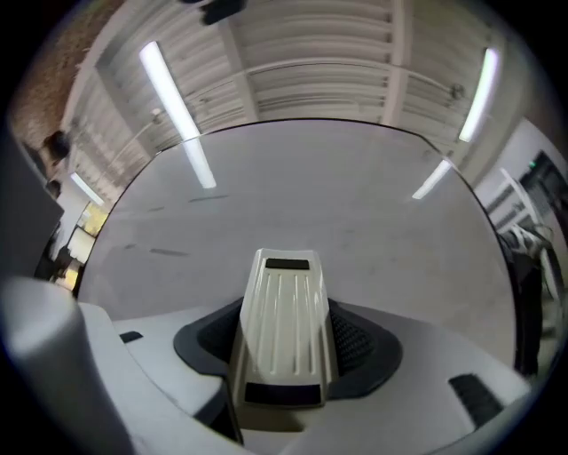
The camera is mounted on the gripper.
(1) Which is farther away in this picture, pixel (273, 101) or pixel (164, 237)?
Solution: Pixel (273, 101).
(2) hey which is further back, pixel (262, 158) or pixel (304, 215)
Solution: Pixel (262, 158).
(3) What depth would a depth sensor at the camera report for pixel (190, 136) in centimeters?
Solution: 118 centimeters.
